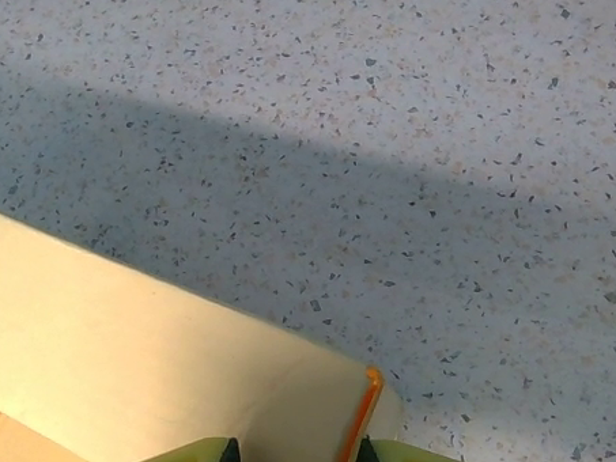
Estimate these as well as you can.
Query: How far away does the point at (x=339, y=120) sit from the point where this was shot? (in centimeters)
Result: 22.2
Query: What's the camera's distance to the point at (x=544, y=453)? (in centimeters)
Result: 16.7
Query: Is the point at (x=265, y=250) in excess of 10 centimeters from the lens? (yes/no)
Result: Yes
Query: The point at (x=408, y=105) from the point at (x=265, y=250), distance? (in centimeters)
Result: 8.2
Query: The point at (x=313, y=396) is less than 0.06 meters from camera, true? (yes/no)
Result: No
